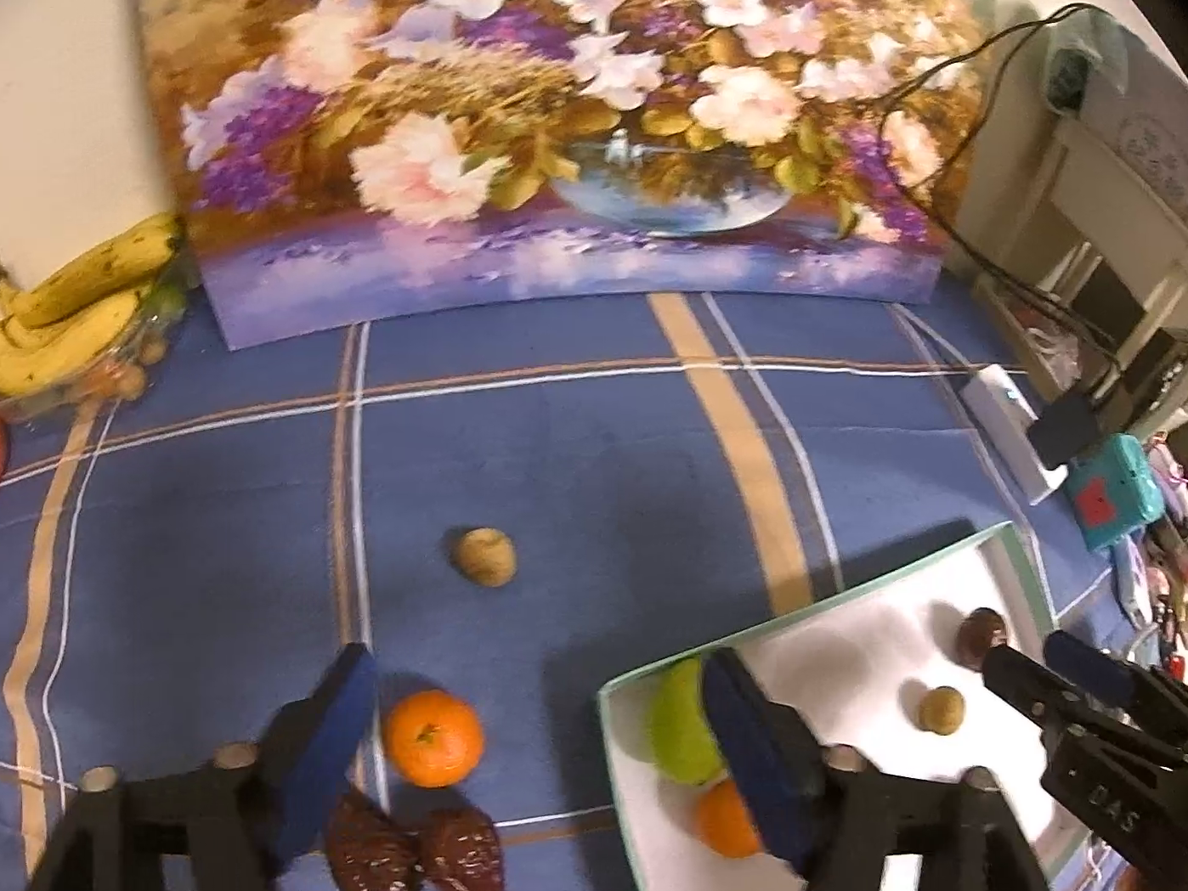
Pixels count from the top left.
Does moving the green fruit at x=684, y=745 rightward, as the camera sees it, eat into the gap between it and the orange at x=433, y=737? No.
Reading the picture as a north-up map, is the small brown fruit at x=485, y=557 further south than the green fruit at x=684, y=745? No.
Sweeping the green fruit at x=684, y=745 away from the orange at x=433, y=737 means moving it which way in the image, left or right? Right.
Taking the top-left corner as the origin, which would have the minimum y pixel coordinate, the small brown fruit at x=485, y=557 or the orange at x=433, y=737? The small brown fruit.
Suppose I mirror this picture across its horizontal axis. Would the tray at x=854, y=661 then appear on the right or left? Right.
